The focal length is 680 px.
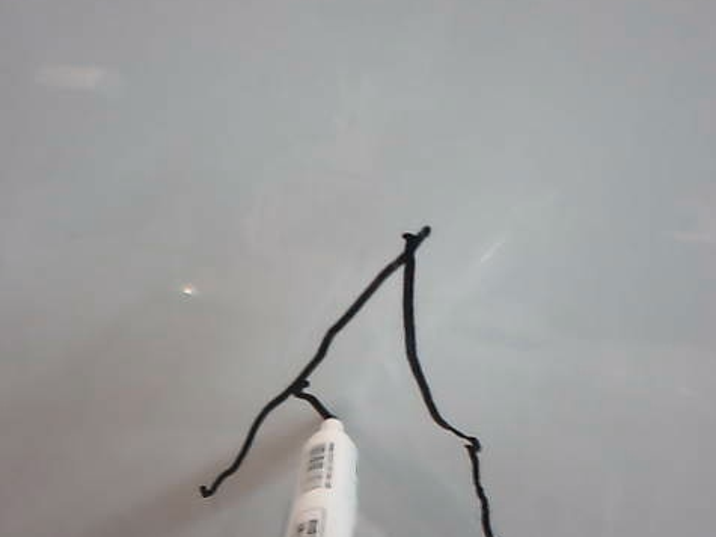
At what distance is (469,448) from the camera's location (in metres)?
0.193

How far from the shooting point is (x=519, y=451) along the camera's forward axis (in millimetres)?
191

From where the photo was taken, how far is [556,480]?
0.622 feet

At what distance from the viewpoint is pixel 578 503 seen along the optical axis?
0.189 m

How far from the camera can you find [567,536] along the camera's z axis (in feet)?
0.631

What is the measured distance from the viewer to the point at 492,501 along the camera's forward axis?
19.6 centimetres

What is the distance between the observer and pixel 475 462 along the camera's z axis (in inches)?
7.70
